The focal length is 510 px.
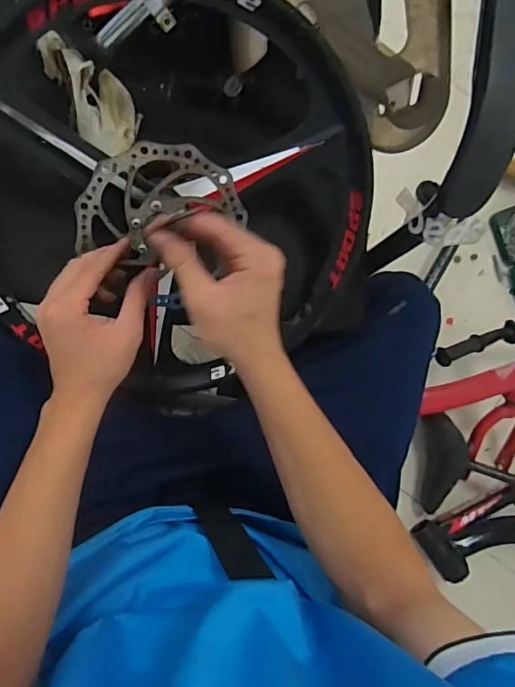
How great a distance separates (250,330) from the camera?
371 millimetres

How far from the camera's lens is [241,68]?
0.52 meters

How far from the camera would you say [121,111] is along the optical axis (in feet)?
1.77

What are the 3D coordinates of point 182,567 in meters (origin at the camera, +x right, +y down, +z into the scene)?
(-0.068, 0.194, 0.438)

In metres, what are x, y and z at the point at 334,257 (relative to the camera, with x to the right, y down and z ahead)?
(0.078, -0.092, 0.554)

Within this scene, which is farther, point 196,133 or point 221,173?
point 196,133

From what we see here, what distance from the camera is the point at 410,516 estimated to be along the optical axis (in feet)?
3.76

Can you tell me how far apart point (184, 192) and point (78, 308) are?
17.7 centimetres

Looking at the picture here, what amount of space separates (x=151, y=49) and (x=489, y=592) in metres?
1.14

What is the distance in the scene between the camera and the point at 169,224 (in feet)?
1.16

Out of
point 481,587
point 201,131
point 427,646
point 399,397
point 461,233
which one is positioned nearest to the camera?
point 427,646

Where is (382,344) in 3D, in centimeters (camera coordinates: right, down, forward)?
(14.3, 0.1, 62.2)

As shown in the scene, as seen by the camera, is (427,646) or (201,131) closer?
(427,646)

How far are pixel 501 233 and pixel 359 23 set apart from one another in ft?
2.79

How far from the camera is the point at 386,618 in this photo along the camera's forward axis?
0.39 metres

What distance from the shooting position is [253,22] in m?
0.43

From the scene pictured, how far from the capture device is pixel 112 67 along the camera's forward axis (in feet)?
1.73

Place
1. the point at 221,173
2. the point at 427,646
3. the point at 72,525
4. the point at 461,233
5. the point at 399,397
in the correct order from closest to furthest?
1. the point at 427,646
2. the point at 72,525
3. the point at 221,173
4. the point at 461,233
5. the point at 399,397

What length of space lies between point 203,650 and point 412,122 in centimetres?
52.6

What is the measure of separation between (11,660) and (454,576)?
99.2 centimetres

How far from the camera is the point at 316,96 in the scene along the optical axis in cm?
47.3

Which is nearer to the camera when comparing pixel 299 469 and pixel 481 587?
pixel 299 469

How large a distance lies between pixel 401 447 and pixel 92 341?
39.4 centimetres
